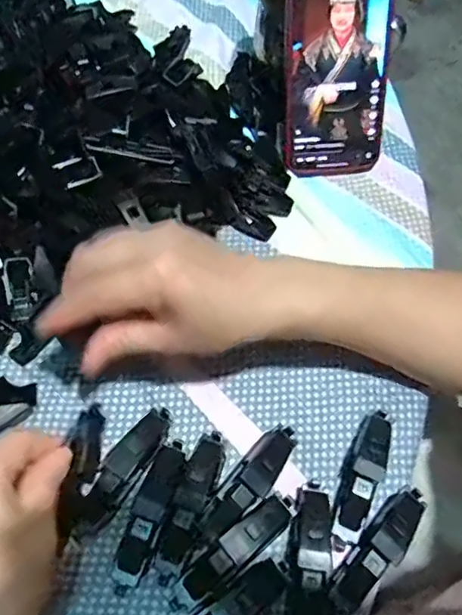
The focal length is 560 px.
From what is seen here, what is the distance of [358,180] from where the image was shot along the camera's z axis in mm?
438

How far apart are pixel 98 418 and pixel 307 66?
0.283 meters

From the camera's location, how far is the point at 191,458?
0.330m

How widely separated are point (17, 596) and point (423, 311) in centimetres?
26.1

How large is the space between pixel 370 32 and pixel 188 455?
0.316 m

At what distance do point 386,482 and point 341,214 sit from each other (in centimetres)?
19.6

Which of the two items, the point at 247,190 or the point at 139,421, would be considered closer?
the point at 139,421

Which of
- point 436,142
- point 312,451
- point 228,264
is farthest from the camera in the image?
point 436,142

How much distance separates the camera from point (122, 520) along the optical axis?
1.034 feet

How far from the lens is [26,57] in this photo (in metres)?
0.394

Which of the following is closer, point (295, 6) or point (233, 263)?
point (233, 263)

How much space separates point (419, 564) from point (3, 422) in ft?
1.118

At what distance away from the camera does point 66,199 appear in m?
0.375

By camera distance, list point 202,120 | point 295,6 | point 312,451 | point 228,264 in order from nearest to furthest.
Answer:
point 228,264, point 312,451, point 295,6, point 202,120

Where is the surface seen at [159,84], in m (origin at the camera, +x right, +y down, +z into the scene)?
(-0.056, -0.174, 0.427)

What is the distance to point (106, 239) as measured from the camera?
1.015ft

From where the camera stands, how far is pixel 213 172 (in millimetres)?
403

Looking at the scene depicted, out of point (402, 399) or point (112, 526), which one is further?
point (402, 399)

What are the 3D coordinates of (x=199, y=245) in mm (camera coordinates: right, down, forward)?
(-17, -34, 307)

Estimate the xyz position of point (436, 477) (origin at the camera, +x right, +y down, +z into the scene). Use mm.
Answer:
(167, 138, 462)

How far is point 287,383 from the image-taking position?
1.182 feet

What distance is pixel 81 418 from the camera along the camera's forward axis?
341 mm

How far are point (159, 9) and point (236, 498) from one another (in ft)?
1.496
